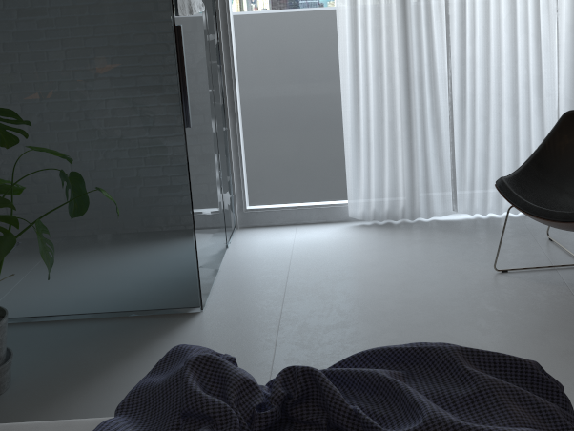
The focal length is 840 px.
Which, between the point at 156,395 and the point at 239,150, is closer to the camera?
the point at 156,395

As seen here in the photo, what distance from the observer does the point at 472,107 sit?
464 centimetres

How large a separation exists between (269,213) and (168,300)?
4.10ft

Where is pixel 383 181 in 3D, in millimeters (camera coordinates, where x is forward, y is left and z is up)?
(4796, -553, 193)

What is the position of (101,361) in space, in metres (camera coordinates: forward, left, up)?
(3.48, 0.73, -0.57)

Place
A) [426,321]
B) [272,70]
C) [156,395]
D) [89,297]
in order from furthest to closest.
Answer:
[272,70]
[89,297]
[426,321]
[156,395]

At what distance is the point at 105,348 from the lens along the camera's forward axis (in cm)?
360

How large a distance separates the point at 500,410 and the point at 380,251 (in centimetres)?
272

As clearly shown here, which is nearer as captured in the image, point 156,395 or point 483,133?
point 156,395

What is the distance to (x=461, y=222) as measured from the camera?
477 centimetres

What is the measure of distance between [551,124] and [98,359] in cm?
274

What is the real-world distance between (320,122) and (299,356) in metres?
1.85

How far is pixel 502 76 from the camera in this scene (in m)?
4.60

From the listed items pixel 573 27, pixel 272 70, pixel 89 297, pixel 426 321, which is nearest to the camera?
pixel 426 321

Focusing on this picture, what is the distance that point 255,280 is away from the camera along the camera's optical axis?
4.18m

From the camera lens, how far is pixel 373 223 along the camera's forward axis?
488 cm

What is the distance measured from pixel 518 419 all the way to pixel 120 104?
2.41m

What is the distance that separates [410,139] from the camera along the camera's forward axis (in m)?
4.69

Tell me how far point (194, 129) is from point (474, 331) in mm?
1516

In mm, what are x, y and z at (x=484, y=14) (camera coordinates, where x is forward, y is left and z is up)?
(4465, -1081, 1096)

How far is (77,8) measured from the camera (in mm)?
3513

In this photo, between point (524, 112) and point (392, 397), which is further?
point (524, 112)

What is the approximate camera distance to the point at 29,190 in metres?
3.76
